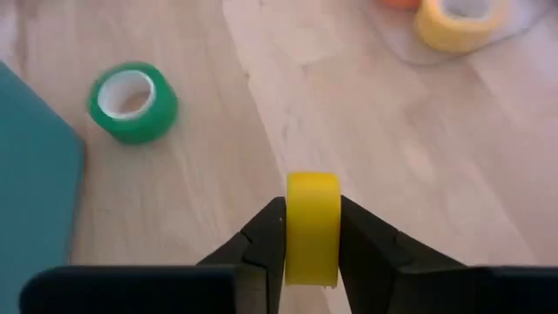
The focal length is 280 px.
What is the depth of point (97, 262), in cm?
19.3
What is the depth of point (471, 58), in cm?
24.5
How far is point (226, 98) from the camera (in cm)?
23.8
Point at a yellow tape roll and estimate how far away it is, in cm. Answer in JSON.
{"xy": [313, 228], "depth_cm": 8.8}
